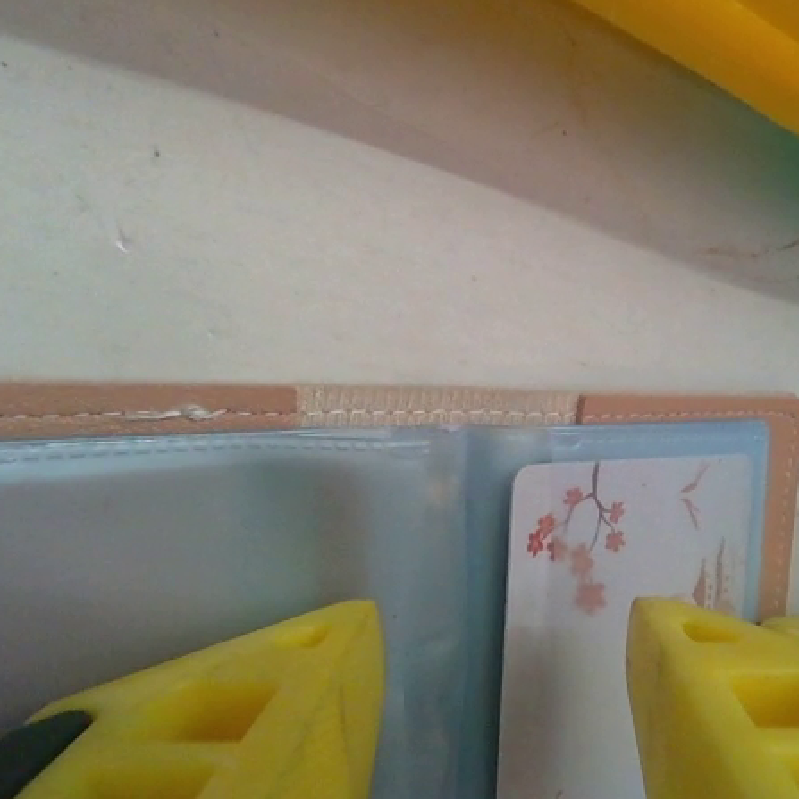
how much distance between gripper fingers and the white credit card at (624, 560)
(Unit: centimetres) 3.4 centimetres
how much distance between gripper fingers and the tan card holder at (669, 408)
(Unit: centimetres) 5.4 centimetres
